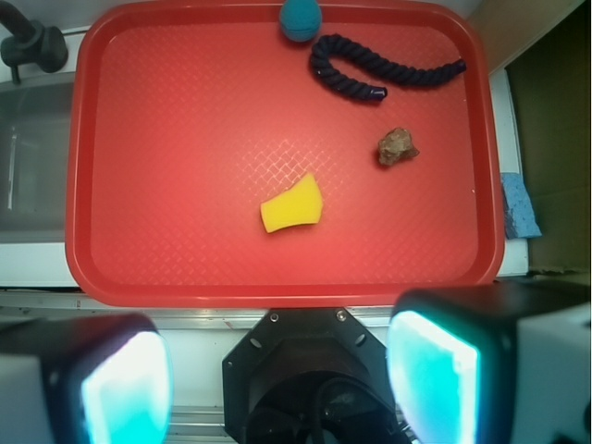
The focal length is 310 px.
- estimated depth of the point at (205, 185): 11.6 in
- estimated 3D distance, the point at (580, 224) to the yellow sponge wedge near (291, 206): 10.3 in
- the yellow sponge wedge near (291, 206) depth: 10.5 in
- spatial distance the tray near (185, 185) to the point at (359, 191): 6.7 in
- d(the point at (205, 185), the point at (403, 277)): 8.3 in
